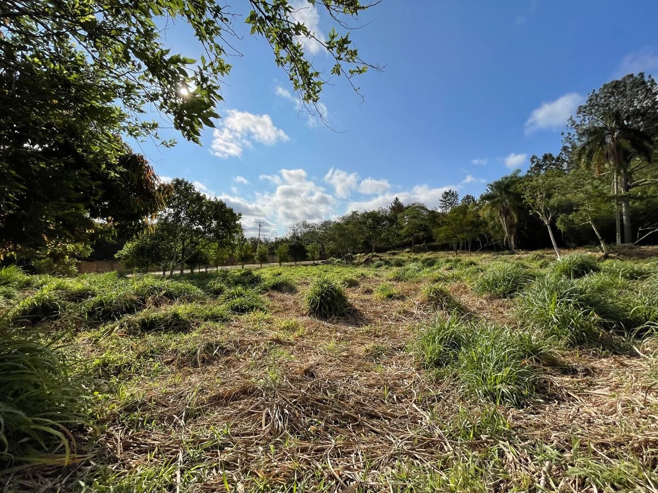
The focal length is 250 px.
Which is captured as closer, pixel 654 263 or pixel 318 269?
pixel 654 263

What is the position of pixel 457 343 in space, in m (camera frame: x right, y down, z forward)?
(1.30, 0.98, 2.56)

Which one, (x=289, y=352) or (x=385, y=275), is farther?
(x=385, y=275)

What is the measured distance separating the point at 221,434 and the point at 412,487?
1.08 m

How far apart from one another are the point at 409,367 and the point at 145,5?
10.9ft

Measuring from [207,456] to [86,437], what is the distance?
0.73 m

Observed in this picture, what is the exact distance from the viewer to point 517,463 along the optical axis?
4.13ft

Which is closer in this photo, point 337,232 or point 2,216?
point 2,216

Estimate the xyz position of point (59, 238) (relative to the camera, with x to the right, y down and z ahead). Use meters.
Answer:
(-3.04, -0.09, 2.84)

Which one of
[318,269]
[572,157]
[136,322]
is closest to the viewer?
[136,322]

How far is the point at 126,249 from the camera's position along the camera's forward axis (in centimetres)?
1761

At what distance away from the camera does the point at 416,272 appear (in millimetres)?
8852

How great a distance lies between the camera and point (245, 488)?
118cm

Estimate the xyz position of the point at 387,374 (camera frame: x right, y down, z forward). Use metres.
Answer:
(0.53, 1.16, 2.27)

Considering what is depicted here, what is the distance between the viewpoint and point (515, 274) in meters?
4.91

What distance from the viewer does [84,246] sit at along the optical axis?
3.75 m

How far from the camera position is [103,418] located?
61.9 inches

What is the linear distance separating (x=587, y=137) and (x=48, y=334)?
2846cm

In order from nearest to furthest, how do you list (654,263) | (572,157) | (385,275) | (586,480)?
(586,480), (654,263), (385,275), (572,157)

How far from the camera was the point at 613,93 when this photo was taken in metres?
18.9

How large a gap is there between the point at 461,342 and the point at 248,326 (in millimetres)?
2661

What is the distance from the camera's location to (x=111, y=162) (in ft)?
9.35

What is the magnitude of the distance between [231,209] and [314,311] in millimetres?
12390
